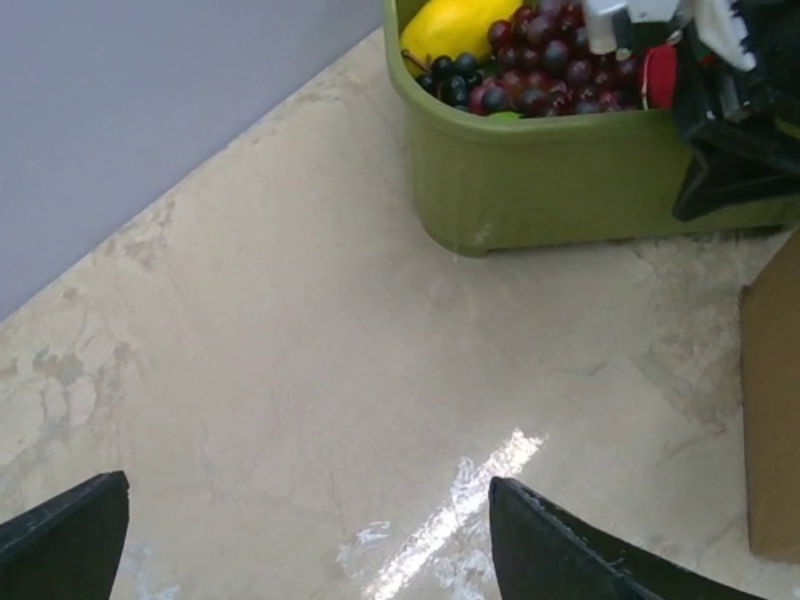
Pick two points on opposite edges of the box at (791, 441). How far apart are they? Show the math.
Real size ≈ 20.6 cm
Edge pixels: (791, 239), (791, 560)
Size in the image = 560 − 239 = 321 px
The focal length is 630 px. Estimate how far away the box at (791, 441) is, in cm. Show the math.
Distance = focal length × real size ÷ size in the image = 630 × 20.6 ÷ 321 = 40.4 cm
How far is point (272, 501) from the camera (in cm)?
45.6
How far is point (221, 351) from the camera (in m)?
0.508
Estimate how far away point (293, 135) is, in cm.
58.8
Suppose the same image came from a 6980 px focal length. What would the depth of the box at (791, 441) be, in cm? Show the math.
Distance = focal length × real size ÷ size in the image = 6980 × 20.6 ÷ 321 = 447.9 cm
